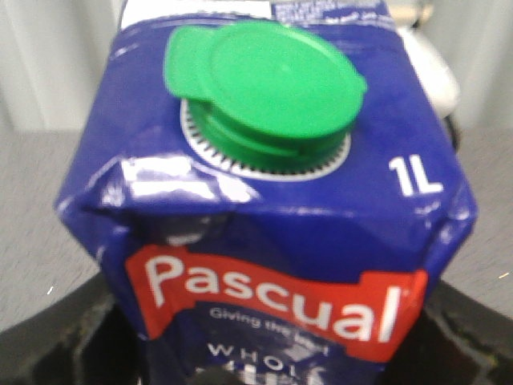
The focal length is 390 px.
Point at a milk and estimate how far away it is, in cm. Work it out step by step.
Location: (264, 201)
Opposite edges: (59, 192), (471, 192)
Size in pixels = 471 - 59 = 412 px
Actual size ~ 6.2 cm
Depth = focal length * actual size / size in pixels = 390 * 6.2 / 412 = 5.9 cm
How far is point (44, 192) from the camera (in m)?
0.43
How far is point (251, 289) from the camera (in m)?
0.07
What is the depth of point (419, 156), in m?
0.06
